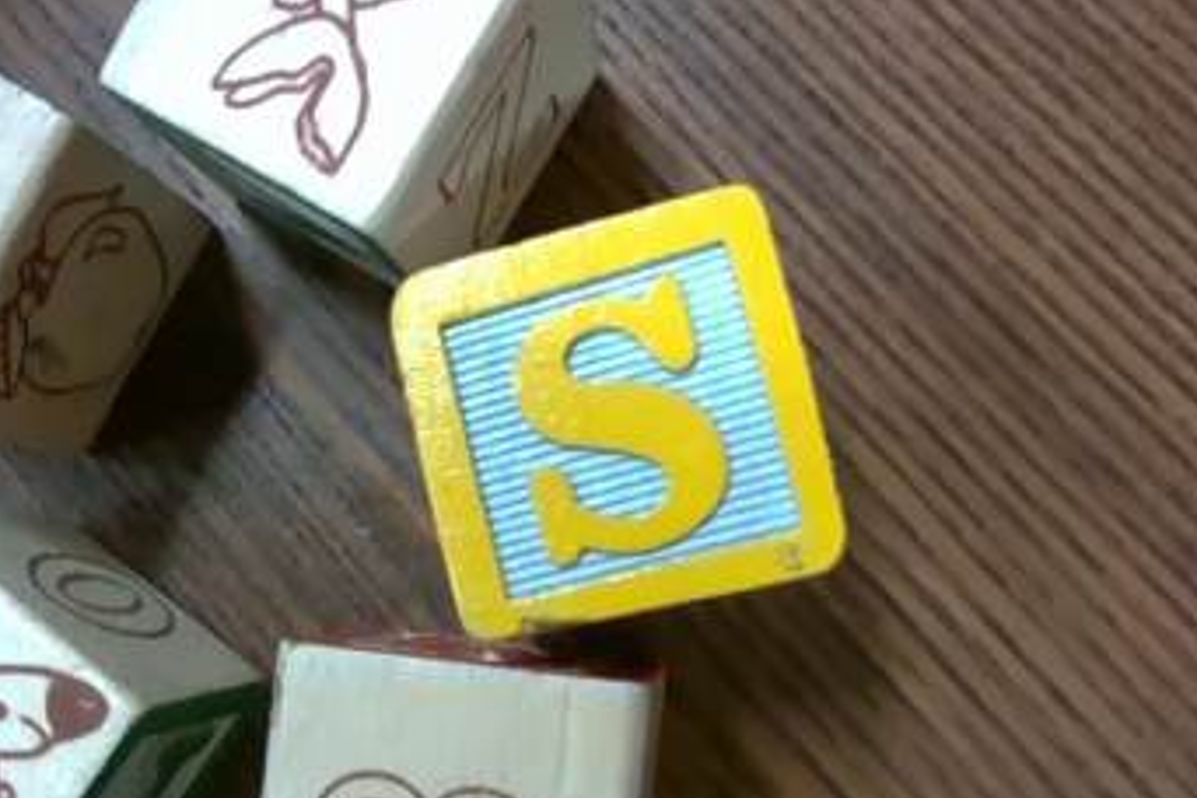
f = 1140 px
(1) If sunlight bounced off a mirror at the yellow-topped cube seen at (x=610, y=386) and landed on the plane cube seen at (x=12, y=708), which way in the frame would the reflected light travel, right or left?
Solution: left
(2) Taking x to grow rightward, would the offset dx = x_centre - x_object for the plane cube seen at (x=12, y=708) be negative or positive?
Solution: positive
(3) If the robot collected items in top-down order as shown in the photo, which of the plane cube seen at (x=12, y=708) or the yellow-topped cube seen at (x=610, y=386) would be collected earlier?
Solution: the yellow-topped cube
